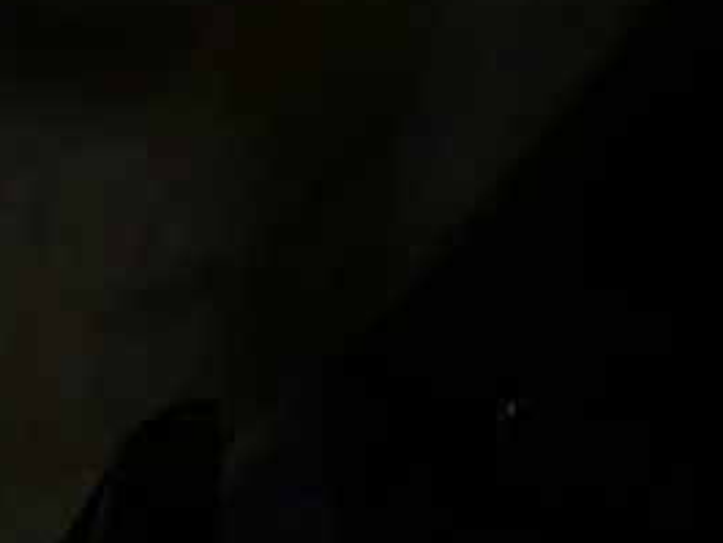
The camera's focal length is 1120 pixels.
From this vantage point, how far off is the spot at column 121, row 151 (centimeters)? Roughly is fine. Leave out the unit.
20
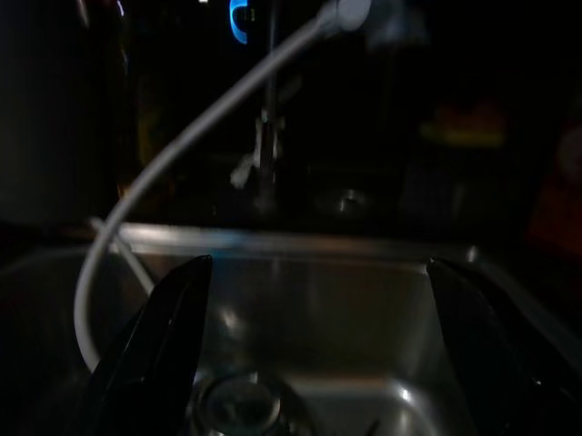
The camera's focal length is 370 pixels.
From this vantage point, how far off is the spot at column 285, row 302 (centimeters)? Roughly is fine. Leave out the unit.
44
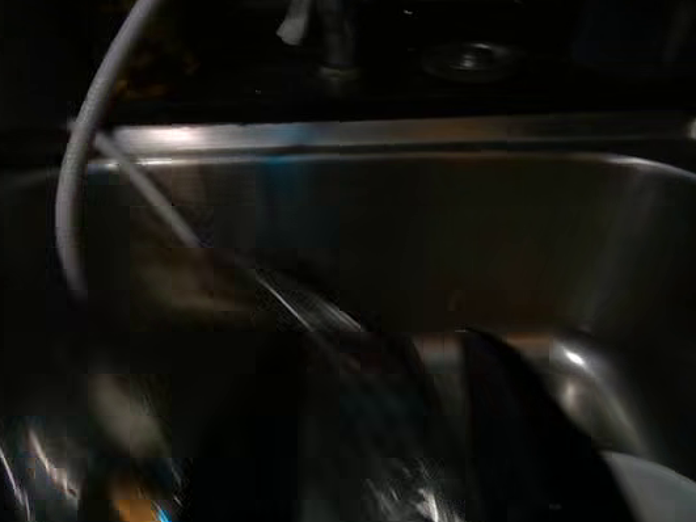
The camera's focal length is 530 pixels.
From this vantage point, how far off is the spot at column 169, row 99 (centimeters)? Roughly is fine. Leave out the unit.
40
